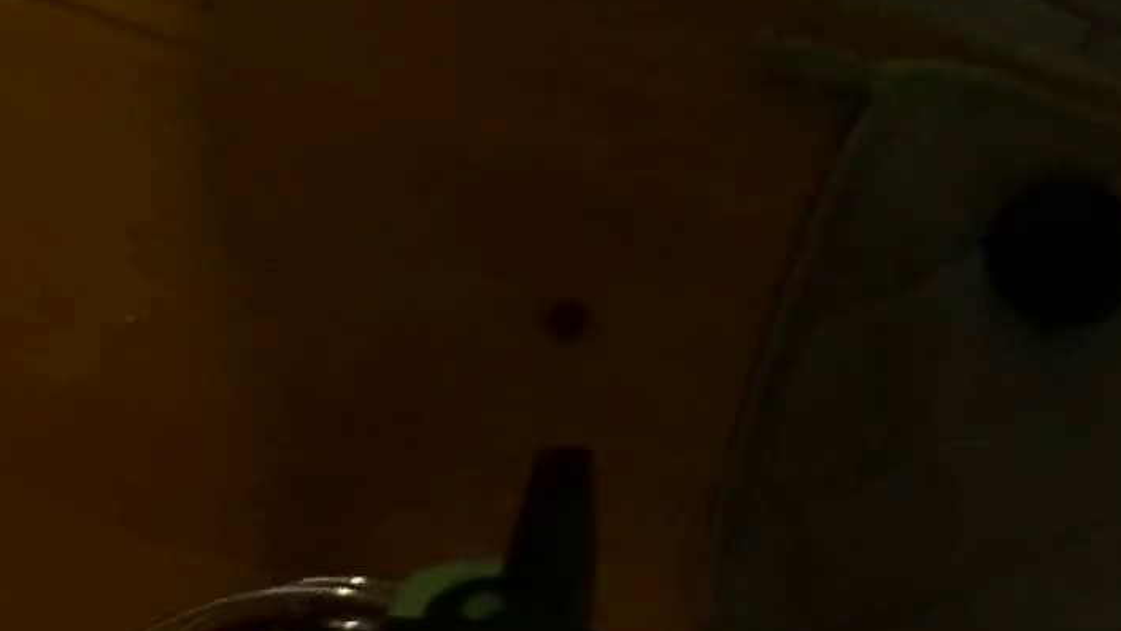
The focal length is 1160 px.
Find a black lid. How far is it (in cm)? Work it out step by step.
Pixel: (1067, 251)
Opposite edges: (1009, 307), (1120, 195)
Span in the image = sqrt((1120 - 1009)^2 + (307 - 195)^2) = 158 px
Physical span ≈ 4.8 cm
Distance from the camera = focal length * physical span / span in the image = 1160 * 4.8 / 158 = 35.2 cm
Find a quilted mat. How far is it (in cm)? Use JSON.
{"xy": [986, 518], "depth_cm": 39.4}
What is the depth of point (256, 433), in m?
0.375
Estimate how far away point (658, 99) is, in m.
0.355
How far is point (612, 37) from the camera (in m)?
0.349
